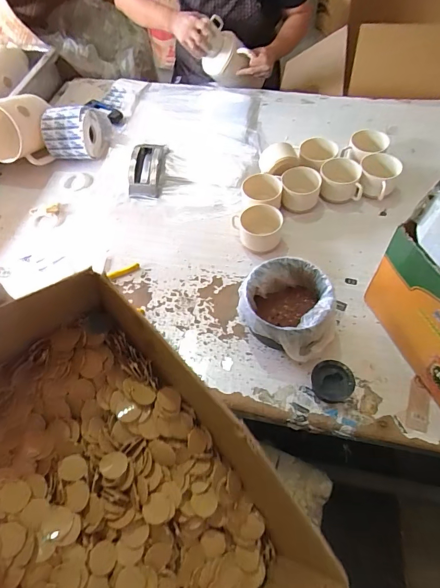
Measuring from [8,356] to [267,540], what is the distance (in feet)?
1.308

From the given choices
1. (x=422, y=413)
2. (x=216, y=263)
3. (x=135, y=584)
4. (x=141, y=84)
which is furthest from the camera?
(x=141, y=84)

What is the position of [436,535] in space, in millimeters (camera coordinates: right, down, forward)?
(619, 691, 1088)

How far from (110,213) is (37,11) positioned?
1.396 m

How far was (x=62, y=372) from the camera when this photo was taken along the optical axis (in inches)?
18.46

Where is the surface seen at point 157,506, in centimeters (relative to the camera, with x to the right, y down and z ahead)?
(-7.2, 24.4, 43.7)

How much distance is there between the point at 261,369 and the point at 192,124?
0.760 meters

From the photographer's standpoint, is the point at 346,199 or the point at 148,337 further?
the point at 346,199

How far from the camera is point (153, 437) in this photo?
1.512 feet

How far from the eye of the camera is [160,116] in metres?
1.135

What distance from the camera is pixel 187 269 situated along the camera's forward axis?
0.817 m

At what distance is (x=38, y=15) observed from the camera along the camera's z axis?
165.1 cm

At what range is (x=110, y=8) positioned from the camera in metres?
1.500

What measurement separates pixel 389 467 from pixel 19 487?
0.979 metres

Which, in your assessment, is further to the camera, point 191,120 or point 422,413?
point 191,120

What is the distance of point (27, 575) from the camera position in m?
0.397

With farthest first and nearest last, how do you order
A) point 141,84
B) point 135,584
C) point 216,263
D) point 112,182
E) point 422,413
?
point 141,84 → point 112,182 → point 216,263 → point 422,413 → point 135,584

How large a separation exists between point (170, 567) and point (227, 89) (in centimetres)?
122.3

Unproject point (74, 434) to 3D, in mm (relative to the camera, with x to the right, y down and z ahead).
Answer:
(-176, 169, 457)

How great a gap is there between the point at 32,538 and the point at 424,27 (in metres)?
1.307

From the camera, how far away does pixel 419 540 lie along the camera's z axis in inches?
43.37

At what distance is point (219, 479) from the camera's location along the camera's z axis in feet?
1.518
